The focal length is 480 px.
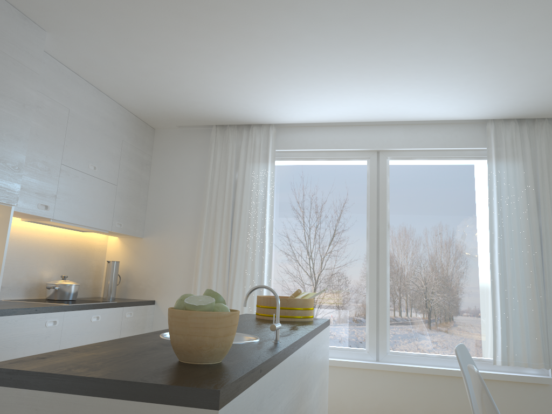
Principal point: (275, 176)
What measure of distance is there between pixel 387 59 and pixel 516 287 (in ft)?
7.27

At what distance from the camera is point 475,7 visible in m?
2.62

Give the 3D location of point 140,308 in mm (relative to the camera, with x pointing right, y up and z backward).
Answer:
(-1238, -1207, -4374)

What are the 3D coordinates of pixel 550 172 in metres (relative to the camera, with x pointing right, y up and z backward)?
(2.37, 0.04, -4.12)

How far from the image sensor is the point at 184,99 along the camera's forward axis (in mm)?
4194

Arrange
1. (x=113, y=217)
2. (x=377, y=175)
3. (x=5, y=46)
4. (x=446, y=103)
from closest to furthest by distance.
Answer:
1. (x=5, y=46)
2. (x=446, y=103)
3. (x=113, y=217)
4. (x=377, y=175)

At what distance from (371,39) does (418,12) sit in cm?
38

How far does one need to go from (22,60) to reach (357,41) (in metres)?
2.08

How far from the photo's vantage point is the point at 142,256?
4780 mm

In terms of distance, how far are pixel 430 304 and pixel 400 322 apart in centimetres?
31

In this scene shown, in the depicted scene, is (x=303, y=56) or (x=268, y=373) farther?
(x=303, y=56)

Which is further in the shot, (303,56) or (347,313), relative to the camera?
(347,313)

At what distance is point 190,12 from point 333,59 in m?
1.04

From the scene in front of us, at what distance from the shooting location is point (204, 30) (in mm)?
3010

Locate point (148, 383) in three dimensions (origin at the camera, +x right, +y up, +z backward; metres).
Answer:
(-0.28, -0.45, -1.04)

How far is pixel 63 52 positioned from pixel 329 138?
2.45 m

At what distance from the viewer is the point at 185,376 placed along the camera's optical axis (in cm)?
113

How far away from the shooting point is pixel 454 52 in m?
3.12

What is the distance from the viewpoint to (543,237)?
157 inches

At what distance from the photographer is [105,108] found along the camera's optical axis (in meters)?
4.15

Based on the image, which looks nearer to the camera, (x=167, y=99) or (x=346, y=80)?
(x=346, y=80)

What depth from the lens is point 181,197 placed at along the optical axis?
484cm

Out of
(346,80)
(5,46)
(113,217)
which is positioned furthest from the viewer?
(113,217)
